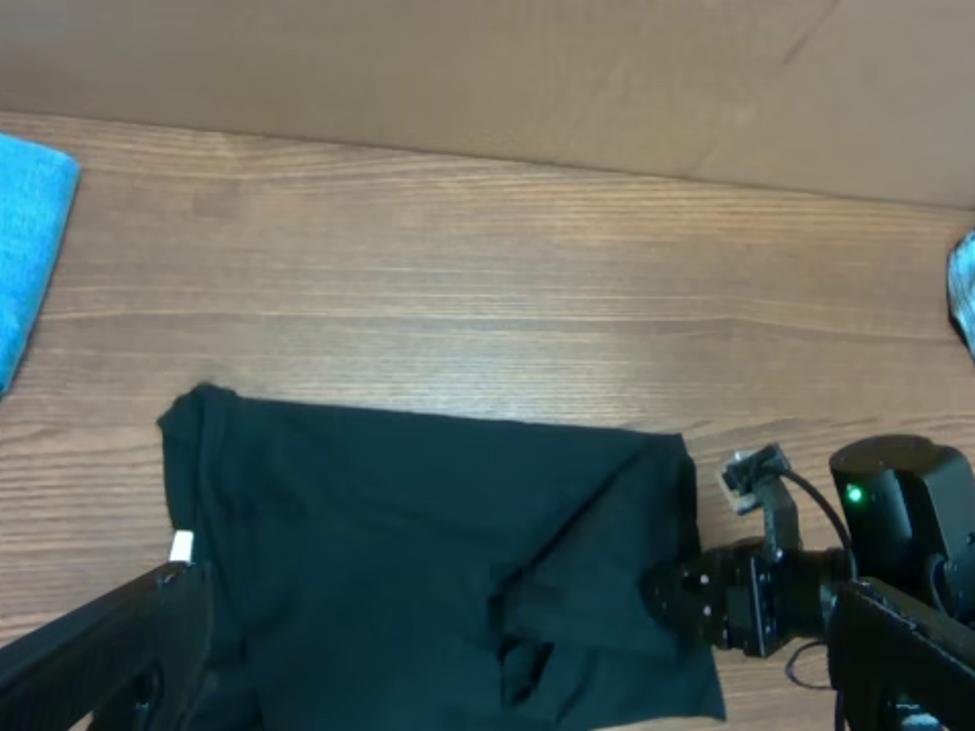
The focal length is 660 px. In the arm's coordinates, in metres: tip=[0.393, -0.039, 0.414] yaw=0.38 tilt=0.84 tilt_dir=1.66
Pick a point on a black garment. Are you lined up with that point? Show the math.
Black garment: at (429, 547)
Spot straight below the gripper: (343, 594)
Error right in the image ≈ 0.060 m
Error up in the image ≈ 0.034 m
Image right, in the arm's axes = (cos(yaw), sin(yaw)) = (cos(0.38), sin(0.38)) = (0.929, 0.371)
Image up, in the arm's axes = (-sin(yaw), cos(yaw)) = (-0.371, 0.929)
Move = error right · image right + error up · image up = 0.060 · (0.929, 0.371) + 0.034 · (-0.371, 0.929) = (0.043, 0.054) m
Goal = tip + move = (0.393, -0.039) + (0.043, 0.054) = (0.436, 0.015) m
Distance to move = √(0.043² + 0.054²) = 0.069 m
Lined up (within 0.02 m)? 0.069 ≥ 0.02, so no
